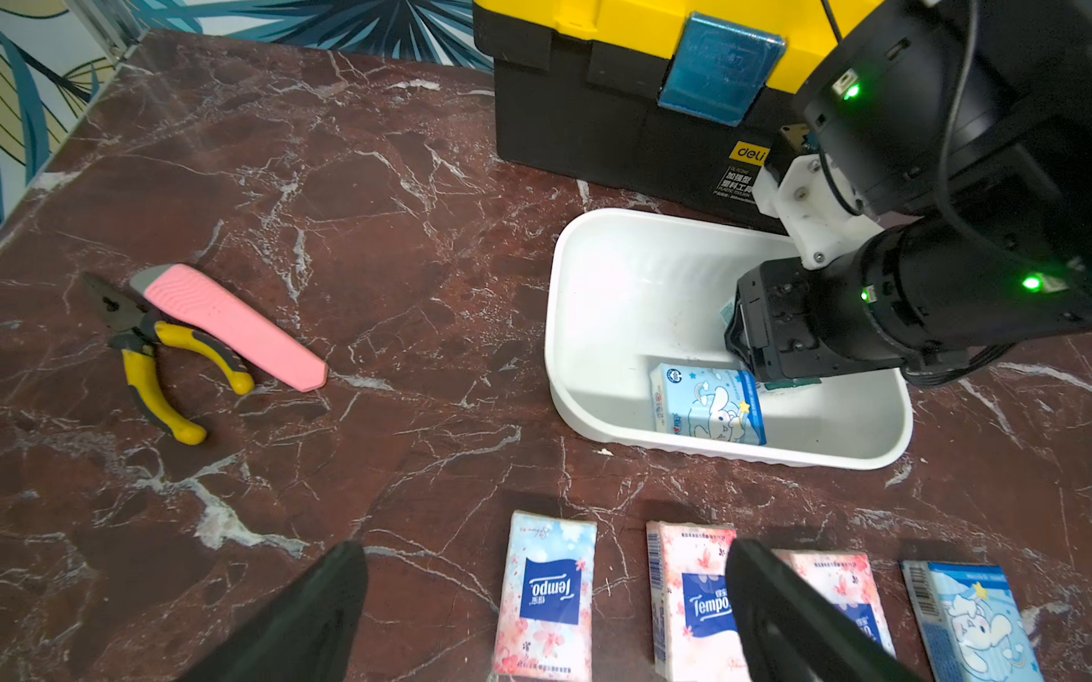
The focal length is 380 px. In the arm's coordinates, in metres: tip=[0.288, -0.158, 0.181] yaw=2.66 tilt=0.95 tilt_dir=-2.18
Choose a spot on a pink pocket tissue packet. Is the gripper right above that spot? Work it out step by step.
Pink pocket tissue packet: pixel (544, 626)
Going straight down, the gripper lands at: (501, 550)
Gap right in the image ≈ 0.023 m
Gap up in the image ≈ -0.034 m
Image right, in the arm's axes = (cos(yaw), sin(yaw)) = (cos(2.66), sin(2.66)) = (-0.886, 0.463)
Image up, in the arm's axes = (-sin(yaw), cos(yaw)) = (-0.463, -0.886)
Move = gap right × image right + gap up × image up = 0.023 × (-0.886, 0.463) + (-0.034) × (-0.463, -0.886) = (-0.005, 0.041) m
Target = tip + move = (0.288, -0.158) + (-0.005, 0.041) = (0.283, -0.117) m
Distance to move = √((-0.005)² + 0.041²) = 0.041 m
Lined up (within 0.02 m)? 0.041 ≥ 0.02, so no
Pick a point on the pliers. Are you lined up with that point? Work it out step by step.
Pliers: pixel (138, 325)
Going straight down, the gripper lands at: (501, 550)
Gap right in the image ≈ -0.258 m
Gap up in the image ≈ 0.133 m
Image right, in the arm's axes = (cos(yaw), sin(yaw)) = (cos(2.66), sin(2.66)) = (-0.886, 0.463)
Image up, in the arm's axes = (-sin(yaw), cos(yaw)) = (-0.463, -0.886)
Move = gap right × image right + gap up × image up = -0.258 × (-0.886, 0.463) + 0.133 × (-0.463, -0.886) = (0.167, -0.237) m
Target = tip + move = (0.288, -0.158) + (0.167, -0.237) = (0.455, -0.395) m
Distance to move = √(0.167² + (-0.237)²) = 0.290 m
Lined up (within 0.02 m)? 0.290 ≥ 0.02, so no
